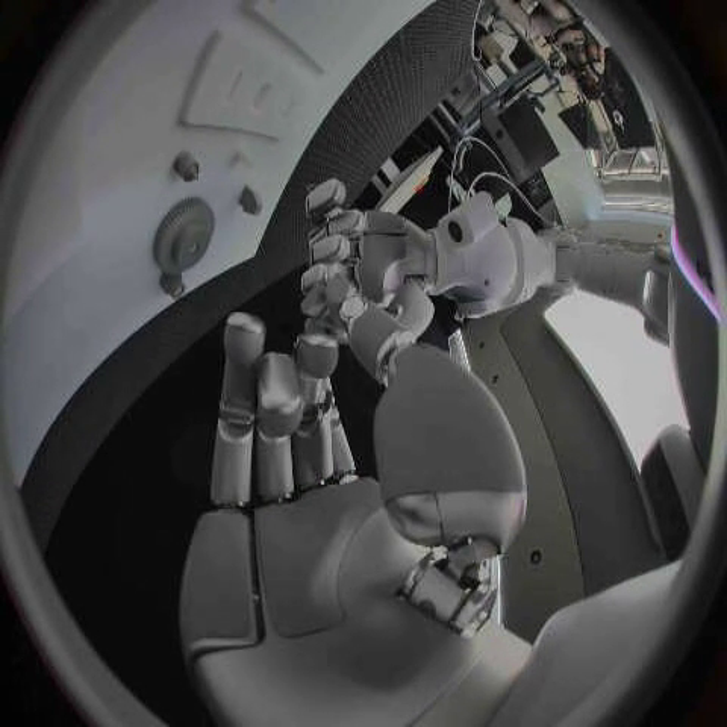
Is the camera more than 120 mm away from the point at 220,296? Answer yes or no. Answer: Yes.
Determine the distance from the point at 230,240 to the point at 526,441. Answer: About 1966 mm.
Give the 3D distance separating the point at 291,261 and the point at 185,323. Answer: About 326 mm.
What is the range offset of the point at 291,261 behind the point at 230,290? Answer: About 195 mm.
